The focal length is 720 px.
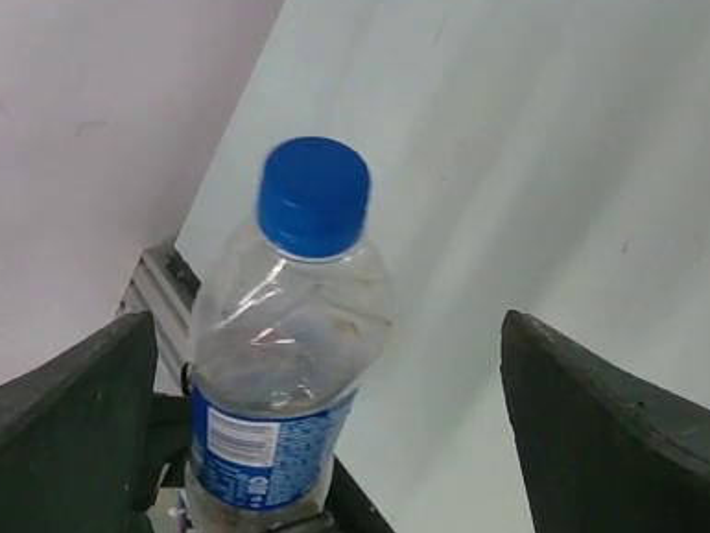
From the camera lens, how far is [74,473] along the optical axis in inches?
4.04

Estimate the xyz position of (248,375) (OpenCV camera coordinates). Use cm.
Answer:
(-3.6, 3.6, 24.2)

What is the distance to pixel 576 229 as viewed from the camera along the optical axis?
43.1cm

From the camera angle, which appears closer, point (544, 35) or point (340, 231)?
point (340, 231)

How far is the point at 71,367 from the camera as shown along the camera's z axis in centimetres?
10.8

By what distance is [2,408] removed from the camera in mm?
93

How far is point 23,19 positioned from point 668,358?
62.6cm

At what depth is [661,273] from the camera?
38.7cm

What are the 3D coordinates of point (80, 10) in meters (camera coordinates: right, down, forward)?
(-0.270, -0.252, 0.690)

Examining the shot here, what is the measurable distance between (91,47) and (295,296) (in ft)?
1.964

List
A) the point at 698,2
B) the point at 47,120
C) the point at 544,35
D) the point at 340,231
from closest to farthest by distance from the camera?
1. the point at 340,231
2. the point at 698,2
3. the point at 544,35
4. the point at 47,120

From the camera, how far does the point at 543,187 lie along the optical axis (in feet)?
1.489

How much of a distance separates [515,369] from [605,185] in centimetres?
31.3

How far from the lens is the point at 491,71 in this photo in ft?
1.659

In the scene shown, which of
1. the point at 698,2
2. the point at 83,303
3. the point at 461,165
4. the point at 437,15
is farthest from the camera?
the point at 83,303

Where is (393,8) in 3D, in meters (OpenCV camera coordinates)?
(0.032, -0.217, 0.601)

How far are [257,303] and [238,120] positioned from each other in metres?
0.568

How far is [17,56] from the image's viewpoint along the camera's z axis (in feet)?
2.229

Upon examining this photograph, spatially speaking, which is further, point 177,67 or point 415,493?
point 177,67

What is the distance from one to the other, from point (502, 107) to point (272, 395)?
1.034ft

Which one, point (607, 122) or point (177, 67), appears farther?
point (177, 67)

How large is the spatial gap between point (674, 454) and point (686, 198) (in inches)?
13.51

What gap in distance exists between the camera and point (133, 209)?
0.818 meters
